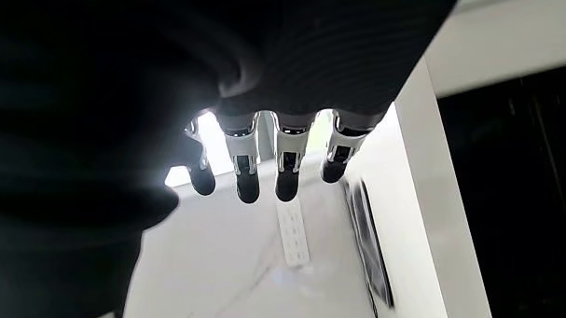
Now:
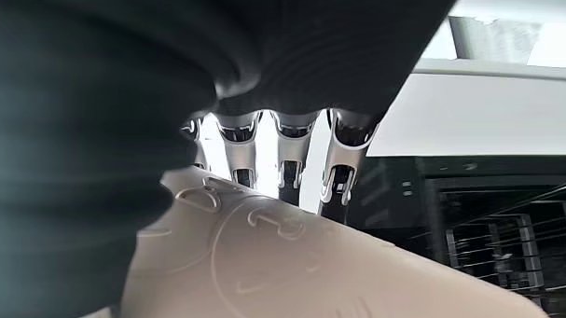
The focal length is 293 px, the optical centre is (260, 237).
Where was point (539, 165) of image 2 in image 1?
out of view
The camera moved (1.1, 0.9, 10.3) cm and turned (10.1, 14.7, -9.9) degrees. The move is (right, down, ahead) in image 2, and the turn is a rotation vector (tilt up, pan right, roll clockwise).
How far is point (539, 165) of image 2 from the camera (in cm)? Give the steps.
Match in image 1: out of view, so can't triangulate
Depth: about 34.1 cm
